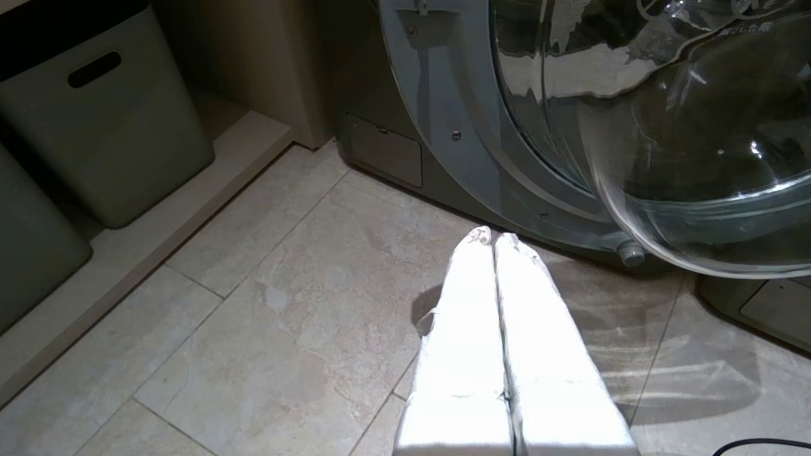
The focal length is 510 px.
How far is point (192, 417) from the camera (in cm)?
75.2
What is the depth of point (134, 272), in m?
0.857
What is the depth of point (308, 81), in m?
0.911
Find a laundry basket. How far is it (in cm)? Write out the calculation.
Position in the image: (67, 64)
Edge pixels: (22, 140), (174, 63)
Size in pixels = √((174 − 22)² + (140 − 63)²) = 170 px
Physical size ≈ 23.8 cm
Depth = focal length × physical size / size in pixels = 510 × 23.8 / 170 = 71.4 cm
